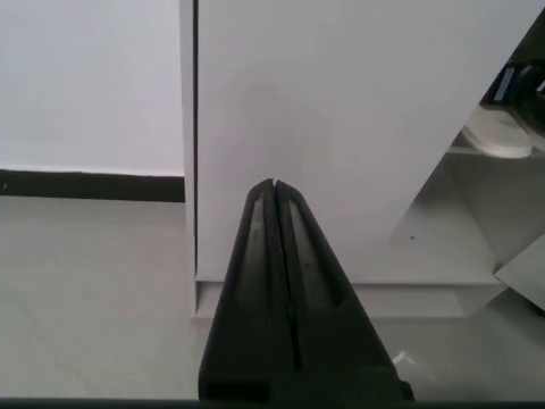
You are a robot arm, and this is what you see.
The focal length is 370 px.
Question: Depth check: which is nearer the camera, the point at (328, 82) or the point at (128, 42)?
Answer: the point at (328, 82)

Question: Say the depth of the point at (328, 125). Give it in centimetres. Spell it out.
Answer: twenty-seven centimetres

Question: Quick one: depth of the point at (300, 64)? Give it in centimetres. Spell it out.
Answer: twenty-three centimetres

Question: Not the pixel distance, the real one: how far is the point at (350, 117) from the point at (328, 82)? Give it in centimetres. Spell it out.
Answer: three centimetres

